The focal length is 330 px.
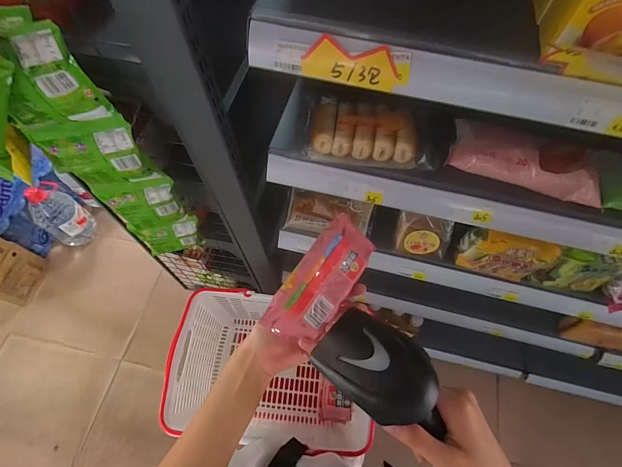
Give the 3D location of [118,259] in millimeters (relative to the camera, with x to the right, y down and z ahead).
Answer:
(-840, 113, 1461)

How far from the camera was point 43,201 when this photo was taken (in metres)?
1.285

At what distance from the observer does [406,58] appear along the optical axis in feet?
1.093

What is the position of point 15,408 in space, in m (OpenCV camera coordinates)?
(-1.034, 0.614, 1.172)

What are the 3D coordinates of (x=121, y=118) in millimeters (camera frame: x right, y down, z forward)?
(-234, -142, 414)

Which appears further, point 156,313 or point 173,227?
point 156,313

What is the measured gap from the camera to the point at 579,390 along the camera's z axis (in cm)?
119.8

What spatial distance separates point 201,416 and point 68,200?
136.4cm

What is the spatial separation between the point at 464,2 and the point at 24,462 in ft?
5.779

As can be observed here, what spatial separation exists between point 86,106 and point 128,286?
1.210m

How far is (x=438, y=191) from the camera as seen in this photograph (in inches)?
19.81

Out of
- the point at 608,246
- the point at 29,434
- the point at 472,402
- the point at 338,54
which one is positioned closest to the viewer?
the point at 472,402

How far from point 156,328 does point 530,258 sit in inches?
51.69

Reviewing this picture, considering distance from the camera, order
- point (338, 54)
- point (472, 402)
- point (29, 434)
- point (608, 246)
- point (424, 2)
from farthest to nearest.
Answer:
point (29, 434) → point (424, 2) → point (608, 246) → point (338, 54) → point (472, 402)

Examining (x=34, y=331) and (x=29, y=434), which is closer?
(x=29, y=434)

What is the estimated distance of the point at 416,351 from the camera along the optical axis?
27.3 centimetres

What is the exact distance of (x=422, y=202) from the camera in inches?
20.24

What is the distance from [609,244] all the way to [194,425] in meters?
0.596

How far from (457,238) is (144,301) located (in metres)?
1.230

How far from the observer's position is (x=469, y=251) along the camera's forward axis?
25.29 inches

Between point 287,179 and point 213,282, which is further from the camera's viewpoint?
point 213,282

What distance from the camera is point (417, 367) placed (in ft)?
0.877

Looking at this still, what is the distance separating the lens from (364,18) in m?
0.692
